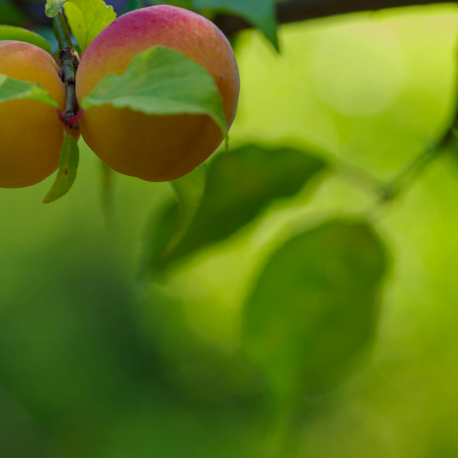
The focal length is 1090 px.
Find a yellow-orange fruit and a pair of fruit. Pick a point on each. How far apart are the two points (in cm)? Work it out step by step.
Yellow-orange fruit: pixel (143, 129), depth ≈ 26.2 cm
Pair of fruit: pixel (103, 127), depth ≈ 26.4 cm
Gap in the image plane ≈ 1.0 cm
Depth gap = 26.4 - 26.2 = 0.2 cm
Total distance = sqrt(gap in the image plane^2 + depth gap^2) = sqrt(1.0^2 + 0.2^2) = 1.0 cm
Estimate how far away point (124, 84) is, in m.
0.254
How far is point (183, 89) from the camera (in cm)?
25.1
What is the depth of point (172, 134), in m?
0.264
